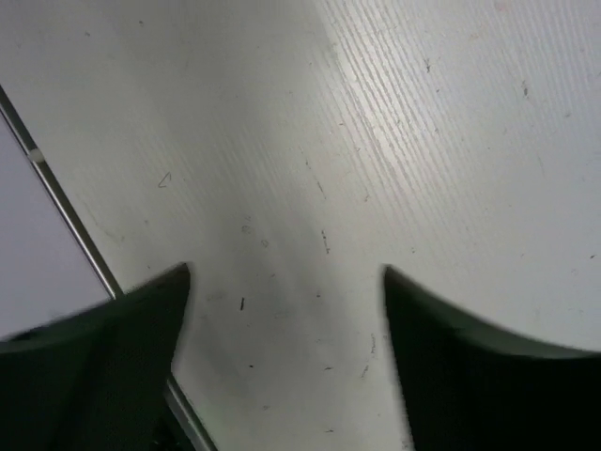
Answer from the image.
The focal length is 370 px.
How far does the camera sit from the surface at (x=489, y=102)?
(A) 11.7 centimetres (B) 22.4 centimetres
(B) 22.4 centimetres

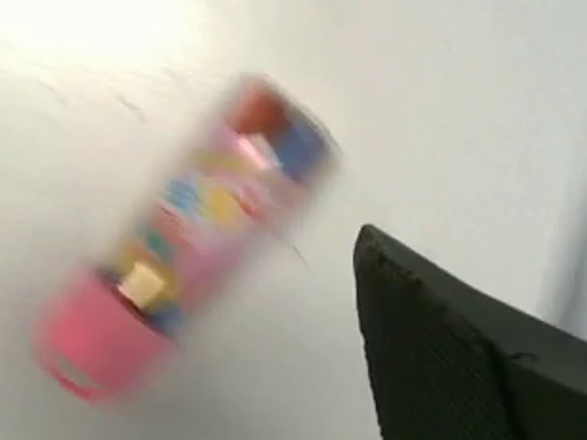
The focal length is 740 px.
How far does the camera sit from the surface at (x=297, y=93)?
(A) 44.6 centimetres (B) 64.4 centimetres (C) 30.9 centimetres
(C) 30.9 centimetres

